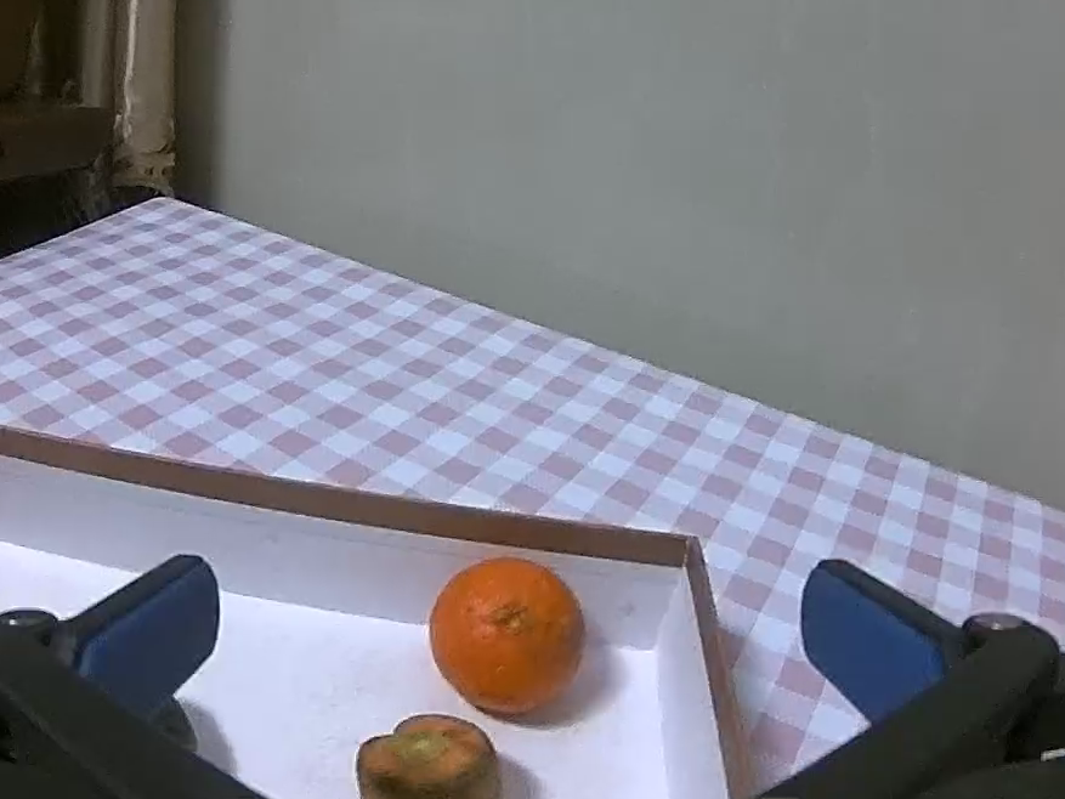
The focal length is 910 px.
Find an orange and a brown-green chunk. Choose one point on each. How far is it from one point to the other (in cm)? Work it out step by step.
Orange: pixel (508, 634), depth ~ 22.4 cm
Brown-green chunk: pixel (429, 764), depth ~ 19.2 cm
Gap in the image plane ~ 2.9 cm
Depth gap = 22.4 - 19.2 = 3.2 cm
Distance = sqrt(gap in the image plane**2 + depth gap**2) = sqrt(2.9**2 + 3.2**2) = 4.3 cm
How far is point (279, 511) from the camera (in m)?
0.250
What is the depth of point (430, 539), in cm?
25.1
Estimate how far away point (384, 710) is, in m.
0.234
